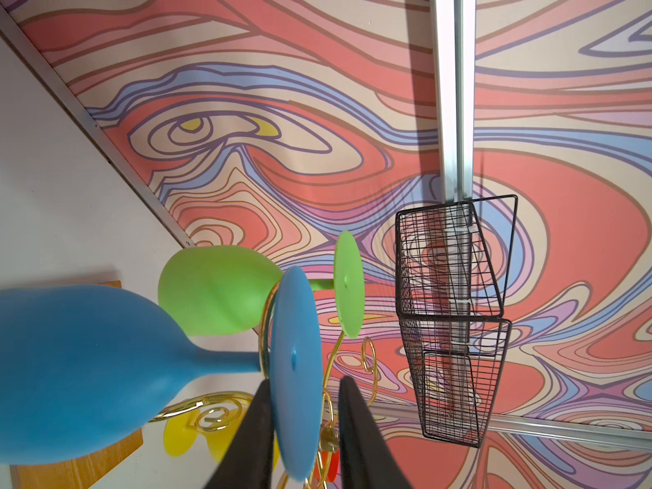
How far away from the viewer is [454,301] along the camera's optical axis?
1.549 ft

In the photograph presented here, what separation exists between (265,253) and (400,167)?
28.9 cm

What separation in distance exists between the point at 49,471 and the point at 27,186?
0.947 feet

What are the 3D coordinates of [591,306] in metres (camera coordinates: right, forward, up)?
(0.453, 0.515, -0.099)

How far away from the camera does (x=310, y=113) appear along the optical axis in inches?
13.47

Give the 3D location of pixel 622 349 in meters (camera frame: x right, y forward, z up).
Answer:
(0.559, 0.574, -0.185)

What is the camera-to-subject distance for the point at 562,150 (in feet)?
1.125

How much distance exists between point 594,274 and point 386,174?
1.208 ft

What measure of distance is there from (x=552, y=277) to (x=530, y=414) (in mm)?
534

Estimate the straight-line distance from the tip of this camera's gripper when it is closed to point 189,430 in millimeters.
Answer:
491

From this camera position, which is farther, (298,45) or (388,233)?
(388,233)

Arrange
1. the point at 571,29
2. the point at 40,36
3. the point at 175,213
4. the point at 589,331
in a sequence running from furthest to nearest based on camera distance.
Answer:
the point at 589,331, the point at 175,213, the point at 40,36, the point at 571,29

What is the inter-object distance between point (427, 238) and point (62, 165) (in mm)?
520

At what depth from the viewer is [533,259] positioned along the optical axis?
0.461 metres

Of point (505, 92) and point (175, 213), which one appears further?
point (175, 213)

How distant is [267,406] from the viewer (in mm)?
79

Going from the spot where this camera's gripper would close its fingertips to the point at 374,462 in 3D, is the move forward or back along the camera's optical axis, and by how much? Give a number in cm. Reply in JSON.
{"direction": "back", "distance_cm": 3.2}

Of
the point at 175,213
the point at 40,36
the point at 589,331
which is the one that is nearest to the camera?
the point at 40,36

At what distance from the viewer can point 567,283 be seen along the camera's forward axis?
0.485m

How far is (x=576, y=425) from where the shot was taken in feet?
2.550

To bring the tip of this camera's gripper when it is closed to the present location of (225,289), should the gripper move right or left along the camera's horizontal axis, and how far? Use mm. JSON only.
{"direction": "left", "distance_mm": 74}

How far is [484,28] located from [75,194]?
1.630 feet

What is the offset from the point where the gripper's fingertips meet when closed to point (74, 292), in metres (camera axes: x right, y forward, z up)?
(-0.109, 0.024, 0.028)

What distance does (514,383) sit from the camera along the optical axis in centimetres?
71.6

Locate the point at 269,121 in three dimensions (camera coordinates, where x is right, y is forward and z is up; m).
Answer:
(-0.076, 0.354, 0.152)

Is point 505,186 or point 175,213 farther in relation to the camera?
point 175,213

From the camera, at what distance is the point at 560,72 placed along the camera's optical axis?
29.0 centimetres
